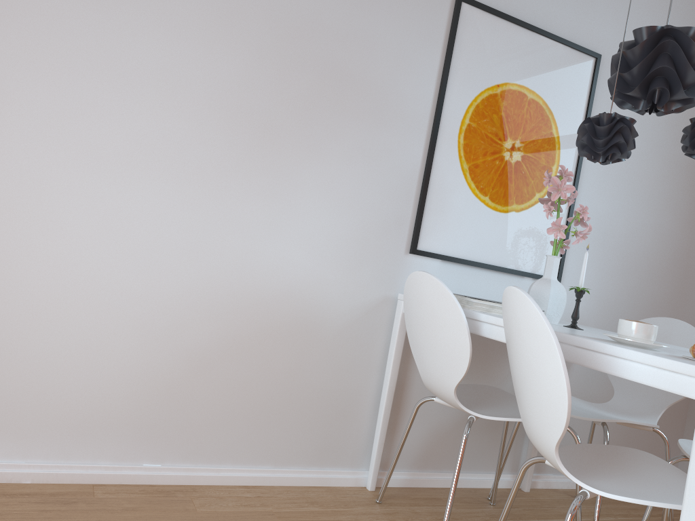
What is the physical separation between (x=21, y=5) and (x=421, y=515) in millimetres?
2136

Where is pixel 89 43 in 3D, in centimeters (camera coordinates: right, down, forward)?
(-75, -66, 187)

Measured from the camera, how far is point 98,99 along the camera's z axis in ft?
6.21

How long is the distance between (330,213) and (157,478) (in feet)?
3.61

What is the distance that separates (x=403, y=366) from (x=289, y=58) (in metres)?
1.26

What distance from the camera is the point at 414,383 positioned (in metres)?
2.44

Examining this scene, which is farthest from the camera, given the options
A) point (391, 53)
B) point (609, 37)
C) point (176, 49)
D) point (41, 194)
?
point (609, 37)

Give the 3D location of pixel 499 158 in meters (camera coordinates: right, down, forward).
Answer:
(0.71, -0.40, 2.53)

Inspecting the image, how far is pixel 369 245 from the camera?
232cm

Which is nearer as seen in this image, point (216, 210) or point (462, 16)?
point (216, 210)

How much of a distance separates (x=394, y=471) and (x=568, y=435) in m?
0.94

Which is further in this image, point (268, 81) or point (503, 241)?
point (503, 241)

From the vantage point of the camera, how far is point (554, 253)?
219 cm

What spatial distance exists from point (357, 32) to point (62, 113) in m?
1.08

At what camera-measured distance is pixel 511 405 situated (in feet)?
7.11

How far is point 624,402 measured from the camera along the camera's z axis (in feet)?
8.36

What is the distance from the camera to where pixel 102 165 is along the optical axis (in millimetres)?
1911

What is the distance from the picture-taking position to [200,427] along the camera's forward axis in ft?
6.87

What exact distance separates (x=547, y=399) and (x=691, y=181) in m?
2.25

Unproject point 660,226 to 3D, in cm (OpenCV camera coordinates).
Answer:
(163, -14, 297)

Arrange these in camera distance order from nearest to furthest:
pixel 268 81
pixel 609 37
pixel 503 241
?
pixel 268 81, pixel 503 241, pixel 609 37

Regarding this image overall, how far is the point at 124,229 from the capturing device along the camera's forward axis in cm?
195

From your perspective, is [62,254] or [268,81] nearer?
[62,254]
